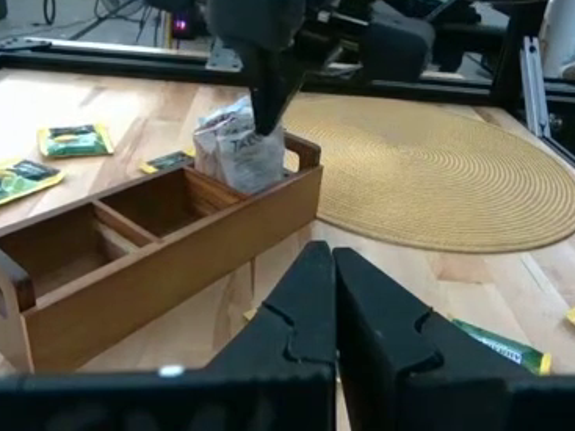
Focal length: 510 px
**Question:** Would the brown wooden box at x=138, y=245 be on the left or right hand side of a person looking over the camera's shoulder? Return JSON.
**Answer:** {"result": "left"}

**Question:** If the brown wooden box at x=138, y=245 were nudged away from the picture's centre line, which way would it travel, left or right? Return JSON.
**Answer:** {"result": "left"}

